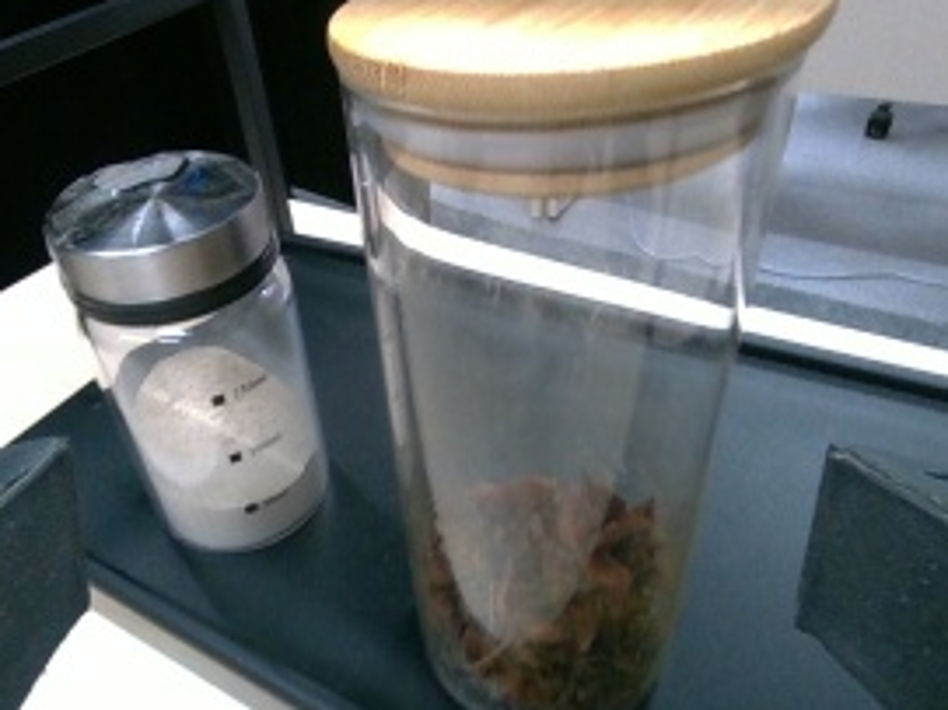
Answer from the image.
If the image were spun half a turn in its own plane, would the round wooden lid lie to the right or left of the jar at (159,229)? left
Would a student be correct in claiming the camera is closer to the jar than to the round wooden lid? no
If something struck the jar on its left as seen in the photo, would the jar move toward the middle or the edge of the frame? the middle
